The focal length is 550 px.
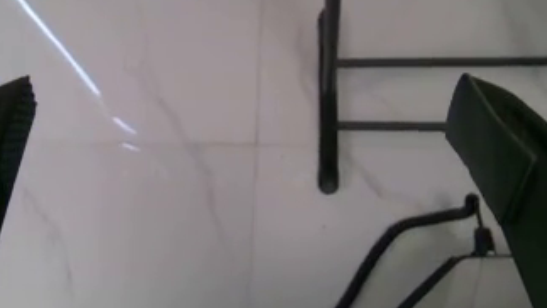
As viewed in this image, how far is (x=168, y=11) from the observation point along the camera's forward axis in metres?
1.218

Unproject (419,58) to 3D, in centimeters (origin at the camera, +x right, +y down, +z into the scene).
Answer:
(29.6, -19.9, 116.7)

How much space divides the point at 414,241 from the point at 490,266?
247mm

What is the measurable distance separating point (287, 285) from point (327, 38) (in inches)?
17.76

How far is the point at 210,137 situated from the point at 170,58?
0.694 feet

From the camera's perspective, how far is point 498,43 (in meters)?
1.176

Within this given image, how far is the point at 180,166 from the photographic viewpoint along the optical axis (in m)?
1.105

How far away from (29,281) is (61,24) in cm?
58.2

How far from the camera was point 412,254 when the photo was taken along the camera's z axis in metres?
1.042

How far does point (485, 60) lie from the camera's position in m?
1.164

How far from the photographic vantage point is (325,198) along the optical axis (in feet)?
3.543

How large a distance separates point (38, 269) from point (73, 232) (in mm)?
99

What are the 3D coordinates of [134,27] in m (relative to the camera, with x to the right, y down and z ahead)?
(-0.317, -0.288, 1.206)

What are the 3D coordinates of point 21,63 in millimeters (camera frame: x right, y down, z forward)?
(-579, -206, 1182)

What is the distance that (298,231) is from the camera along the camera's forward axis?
106.1 cm

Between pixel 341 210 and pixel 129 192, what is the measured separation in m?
0.417

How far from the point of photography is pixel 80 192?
3.585 ft

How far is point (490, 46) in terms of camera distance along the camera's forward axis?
1.174 metres
